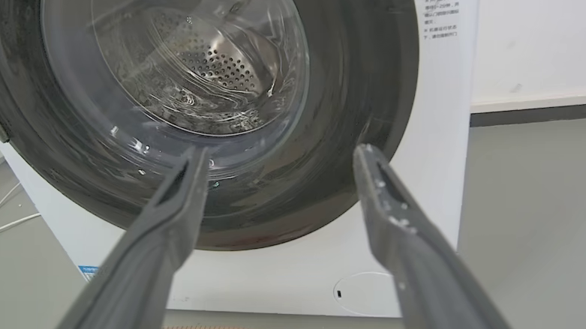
depth of the surface at [276, 121] (m)	0.436
the surface at [348, 103] depth (m)	0.367
camera depth of the surface at [355, 28] (m)	0.320
farthest of the surface at [34, 327] and the surface at [512, 89]	surface at [512, 89]
measured depth of the surface at [368, 86] (m)	0.347
